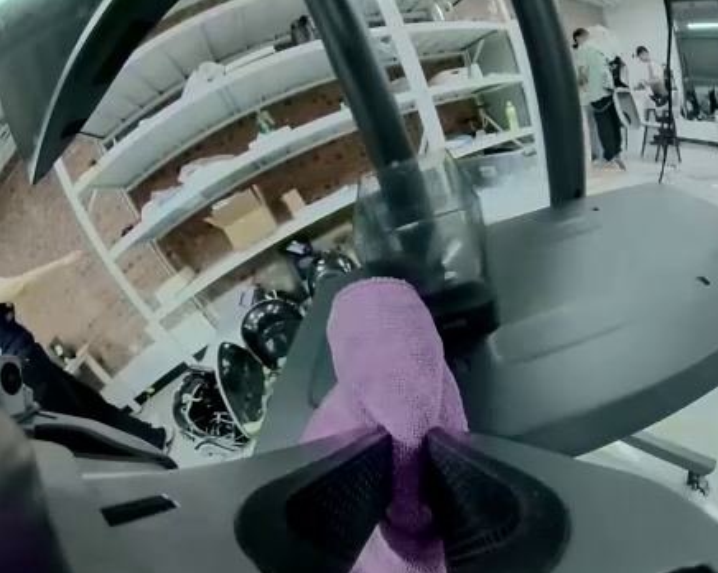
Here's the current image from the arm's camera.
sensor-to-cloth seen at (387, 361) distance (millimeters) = 106
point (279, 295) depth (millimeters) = 1358
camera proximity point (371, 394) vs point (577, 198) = point (371, 394)
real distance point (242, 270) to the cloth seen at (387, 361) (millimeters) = 2133
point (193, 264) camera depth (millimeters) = 1883
